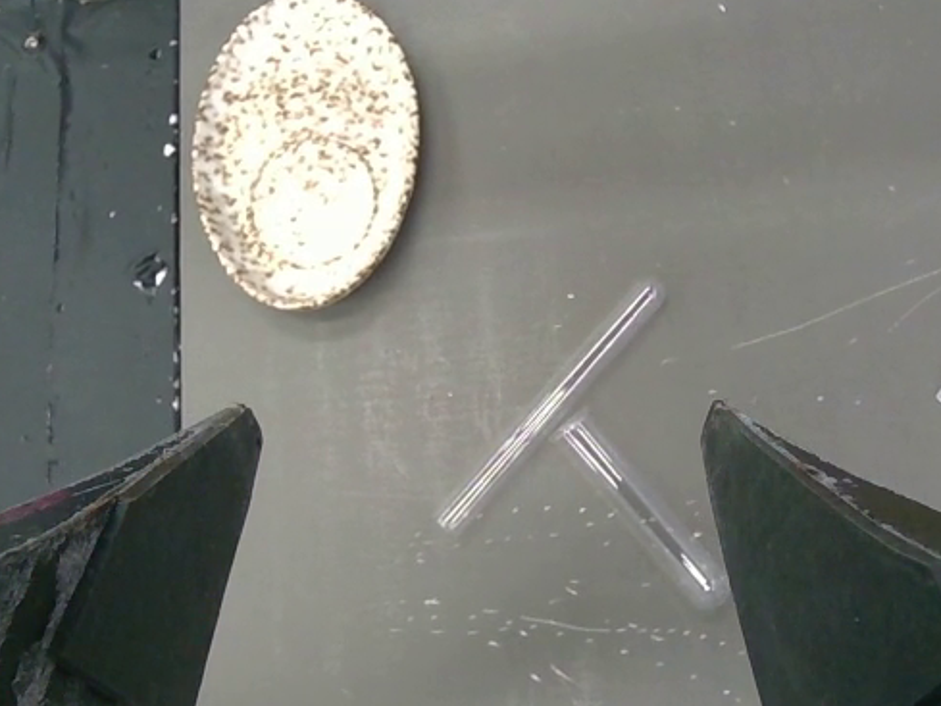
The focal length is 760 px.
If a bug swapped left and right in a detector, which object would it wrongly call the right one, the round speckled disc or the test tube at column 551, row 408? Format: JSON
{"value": "the round speckled disc"}
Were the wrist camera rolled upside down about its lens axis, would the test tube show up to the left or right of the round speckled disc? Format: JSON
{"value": "left"}
